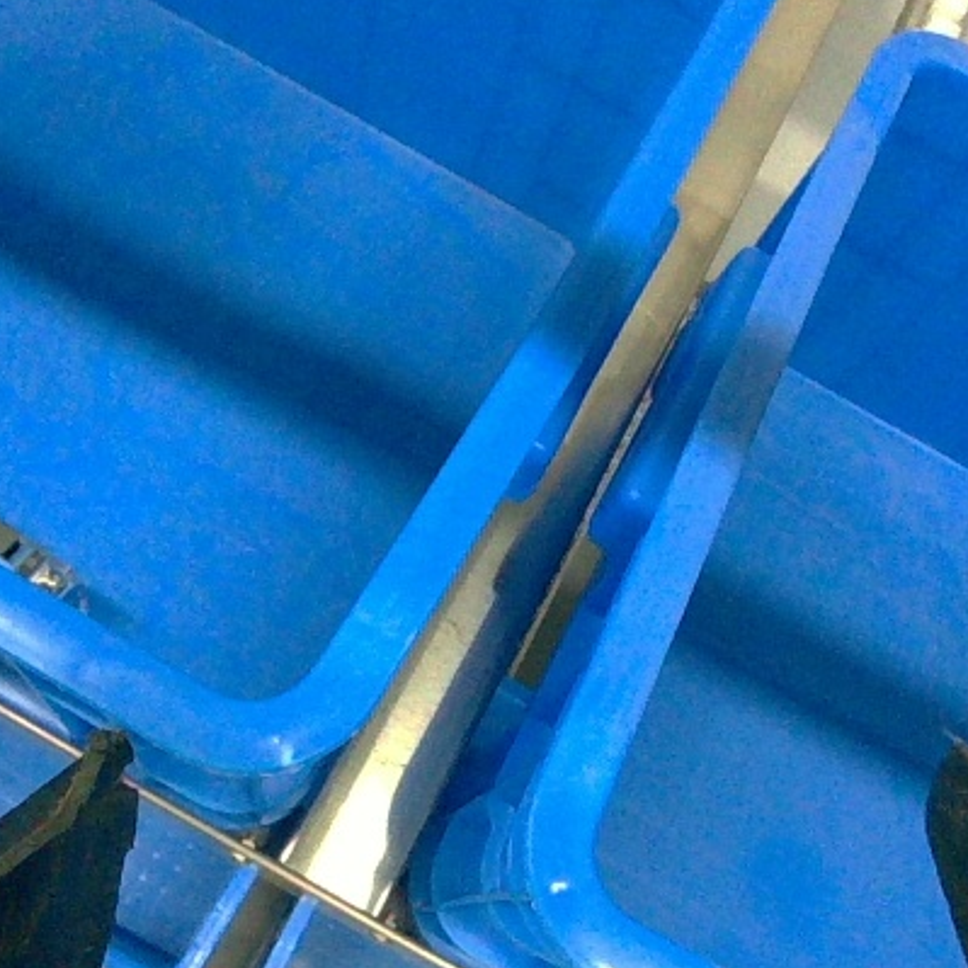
In which direction and by how much should the end effector translate sideways to align with the blue box seen at <241, 270>? (in inches) Just the number. Use signs: + is left.
4.0
whats the distance gripper tips -> the deep blue crate seen at <915, 537>
(in inches) Just the number.
16.3
How far is the blue box seen at <241, 270> in front of your fingers, counting only the gripper's forward direction? (in inches) Just the number.
13.8
